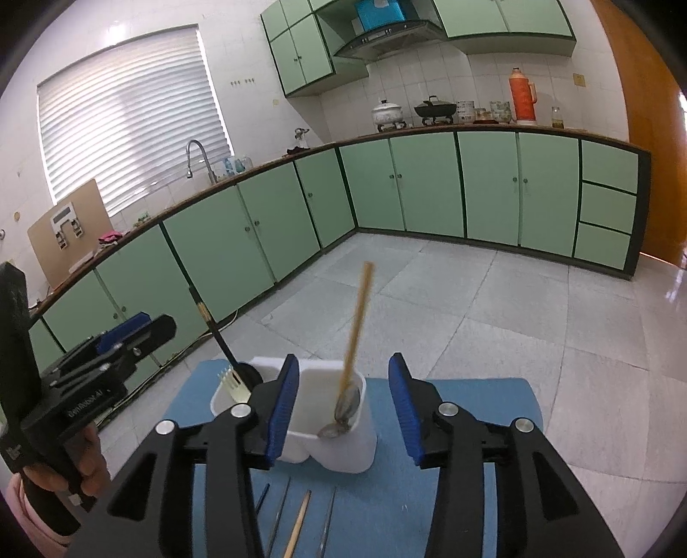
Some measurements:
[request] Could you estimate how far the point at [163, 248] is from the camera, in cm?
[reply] About 112.0 centimetres
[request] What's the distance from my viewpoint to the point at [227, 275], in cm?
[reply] About 143.3 centimetres
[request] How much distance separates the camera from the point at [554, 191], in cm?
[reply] About 98.9 centimetres
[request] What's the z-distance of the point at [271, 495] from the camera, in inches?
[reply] About 9.3 inches
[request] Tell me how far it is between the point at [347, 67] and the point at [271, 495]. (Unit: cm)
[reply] About 241.7 centimetres
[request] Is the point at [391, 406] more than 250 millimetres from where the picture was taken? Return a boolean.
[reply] True
